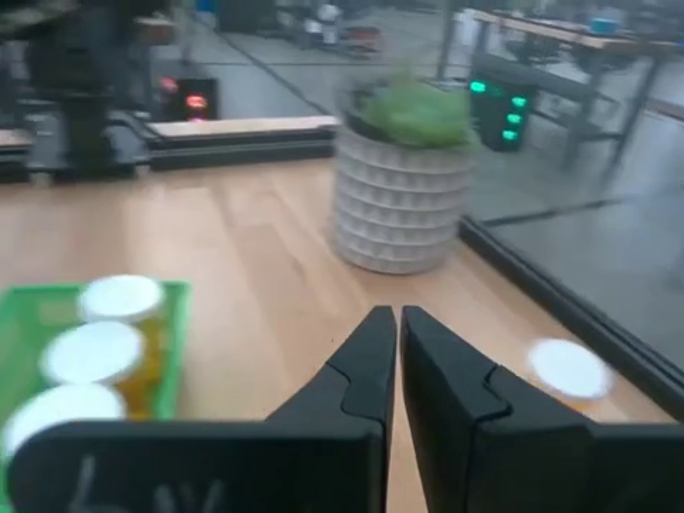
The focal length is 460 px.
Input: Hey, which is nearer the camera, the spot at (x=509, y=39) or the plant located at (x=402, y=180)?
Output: plant located at (x=402, y=180)
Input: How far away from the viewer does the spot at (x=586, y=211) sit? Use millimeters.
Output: 2822
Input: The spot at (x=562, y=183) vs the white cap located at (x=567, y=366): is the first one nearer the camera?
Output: No
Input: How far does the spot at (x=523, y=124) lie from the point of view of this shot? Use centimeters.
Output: 329.1
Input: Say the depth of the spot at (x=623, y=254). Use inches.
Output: 95.1
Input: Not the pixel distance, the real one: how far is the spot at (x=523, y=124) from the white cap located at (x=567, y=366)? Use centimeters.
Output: 340.1
